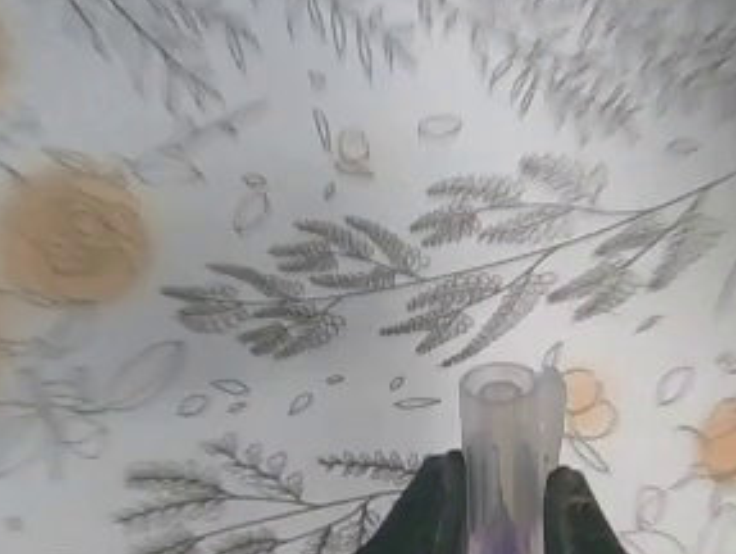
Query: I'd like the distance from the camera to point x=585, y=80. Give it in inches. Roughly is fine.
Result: 8 inches
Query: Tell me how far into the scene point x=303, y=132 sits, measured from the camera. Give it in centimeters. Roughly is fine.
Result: 20 centimeters
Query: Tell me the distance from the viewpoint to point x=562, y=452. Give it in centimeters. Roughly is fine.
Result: 21 centimeters
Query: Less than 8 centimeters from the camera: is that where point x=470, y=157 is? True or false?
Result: false
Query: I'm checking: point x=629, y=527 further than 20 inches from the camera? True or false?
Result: false
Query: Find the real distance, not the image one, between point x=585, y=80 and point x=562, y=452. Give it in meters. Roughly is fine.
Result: 0.08 meters
